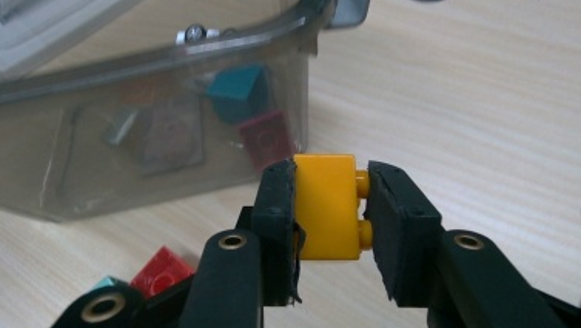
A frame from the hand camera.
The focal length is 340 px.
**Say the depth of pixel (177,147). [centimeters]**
About 17.5 centimeters.

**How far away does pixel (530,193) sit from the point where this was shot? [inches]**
About 8.0 inches.

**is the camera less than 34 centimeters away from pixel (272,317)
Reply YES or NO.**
YES.

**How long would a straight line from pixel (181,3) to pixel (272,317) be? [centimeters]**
About 31.5 centimeters.

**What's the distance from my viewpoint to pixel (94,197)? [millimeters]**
About 211 millimeters.

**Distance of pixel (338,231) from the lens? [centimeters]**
About 9.2 centimeters.

